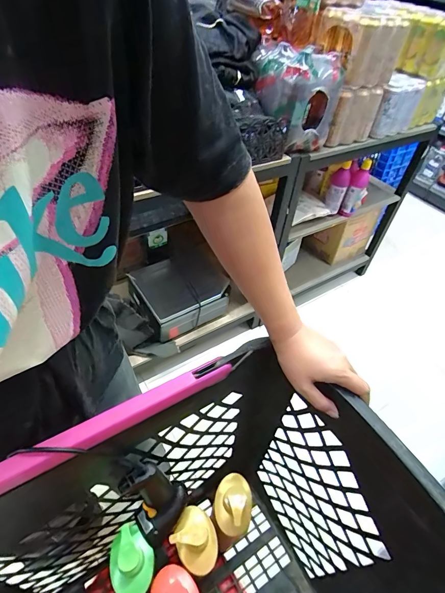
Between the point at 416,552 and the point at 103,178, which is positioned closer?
the point at 103,178

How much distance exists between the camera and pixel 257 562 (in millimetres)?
662

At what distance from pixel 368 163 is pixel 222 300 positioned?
0.772 m

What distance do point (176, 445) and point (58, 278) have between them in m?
0.321

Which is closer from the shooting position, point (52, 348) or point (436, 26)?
point (52, 348)

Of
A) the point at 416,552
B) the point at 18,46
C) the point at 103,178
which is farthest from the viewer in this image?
the point at 416,552

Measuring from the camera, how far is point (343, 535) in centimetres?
51.6

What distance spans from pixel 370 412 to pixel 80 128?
1.416ft

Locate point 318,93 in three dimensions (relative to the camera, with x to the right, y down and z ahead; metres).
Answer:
(0.265, -0.561, 0.928)

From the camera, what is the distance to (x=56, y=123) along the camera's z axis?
238mm

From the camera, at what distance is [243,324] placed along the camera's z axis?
1.583m

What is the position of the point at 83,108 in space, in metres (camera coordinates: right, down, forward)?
(-0.098, -0.132, 0.237)

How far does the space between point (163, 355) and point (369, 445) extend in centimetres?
98.3

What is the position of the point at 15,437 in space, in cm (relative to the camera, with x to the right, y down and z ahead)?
(-23.0, 15.7, 37.4)

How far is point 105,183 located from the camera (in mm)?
270

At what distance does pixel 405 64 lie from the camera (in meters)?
1.123

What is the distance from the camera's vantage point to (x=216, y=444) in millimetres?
586

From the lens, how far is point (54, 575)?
53.2cm

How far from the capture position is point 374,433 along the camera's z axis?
0.410 metres

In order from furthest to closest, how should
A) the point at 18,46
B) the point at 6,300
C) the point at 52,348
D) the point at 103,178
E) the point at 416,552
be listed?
the point at 416,552 > the point at 52,348 > the point at 103,178 > the point at 6,300 > the point at 18,46

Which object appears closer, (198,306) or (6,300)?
(6,300)

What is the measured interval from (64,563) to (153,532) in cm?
15.8

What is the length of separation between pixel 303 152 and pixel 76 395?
3.066 feet
